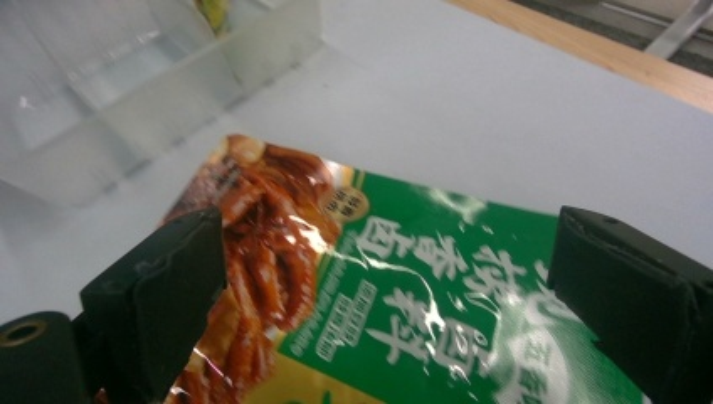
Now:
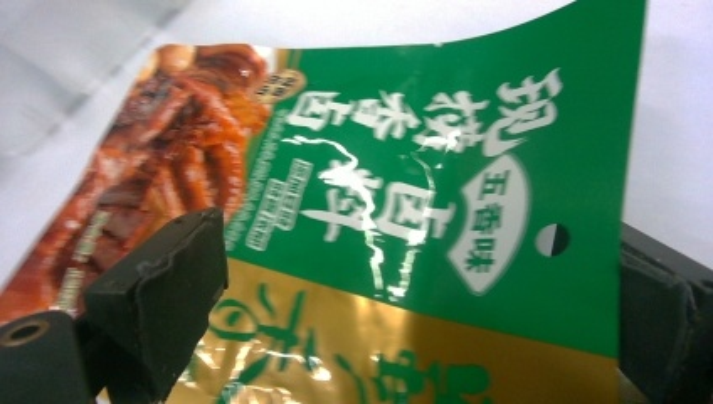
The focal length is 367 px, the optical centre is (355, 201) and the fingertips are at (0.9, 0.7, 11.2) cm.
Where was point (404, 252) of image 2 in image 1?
[455, 384]
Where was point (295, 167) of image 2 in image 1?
[362, 287]
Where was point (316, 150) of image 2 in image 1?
[381, 276]
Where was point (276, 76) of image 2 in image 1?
[343, 193]
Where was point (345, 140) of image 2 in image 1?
[407, 272]
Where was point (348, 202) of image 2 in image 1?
[409, 330]
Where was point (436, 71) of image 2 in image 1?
[481, 224]
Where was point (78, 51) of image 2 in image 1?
[155, 125]
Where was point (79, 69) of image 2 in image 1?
[149, 138]
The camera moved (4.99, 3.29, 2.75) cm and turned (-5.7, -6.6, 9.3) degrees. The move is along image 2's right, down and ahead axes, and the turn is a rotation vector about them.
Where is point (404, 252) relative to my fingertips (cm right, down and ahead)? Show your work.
Match in image 1: (455, 384)
Lens distortion: small
With the camera's turn undone = (455, 384) rotated by (5.7, 6.6, -9.3) degrees = (523, 326)
Shift in x = 523 − 404 = 119 px
Pixels from centre = 523 − 355 = 168 px
Depth = (focal length × move right − pixels from centre × move ahead) / shift = (367 × 4.99 − 168 × 2.75) / 119 = (1831.33 − 462) / 119 = 1369.33 / 119 = 11.5 cm
Right of the camera = (x − centre x) × depth / focal length = (404 − 355) × 11.5 / 367 = 1.5 cm
Down from the camera = (y − centre y) × depth / focal length = (252 − 201) × 11.5 / 367 = 1.6 cm
From the fingertips = (right, down, depth) − fingertips = (1.5, 1.6, 11.5) − (0.9, 0.7, 11.2) = (0.6, 0.9, 0.3) cm
Between the fingers? yes
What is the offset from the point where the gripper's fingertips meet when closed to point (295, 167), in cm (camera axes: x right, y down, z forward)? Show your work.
Match in image 1: (362, 287)
Lens distortion: small
With the camera's turn undone = (362, 287) rotated by (5.7, 6.6, -9.3) degrees = (415, 244)
Shift in x = 415 − 295 = 120 px
Pixels from centre = 415 − 355 = 60 px
Depth = (focal length × move right − pixels from centre × move ahead) / shift = (367 × 4.99 − 60 × 2.75) / 120 = (1831.33 − 165) / 120 = 1666.33 / 120 = 13.9 cm
Right of the camera = (x − centre x) × depth / focal length = (295 − 355) × 13.9 / 367 = -2.3 cm
Down from the camera = (y − centre y) × depth / focal length = (167 − 201) × 13.9 / 367 = -1.3 cm
From the fingertips = (right, down, depth) − fingertips = (-2.3, -1.3, 13.9) − (0.9, 0.7, 11.2) = (-3.2, -2.0, 2.7) cm
Between the fingers? no
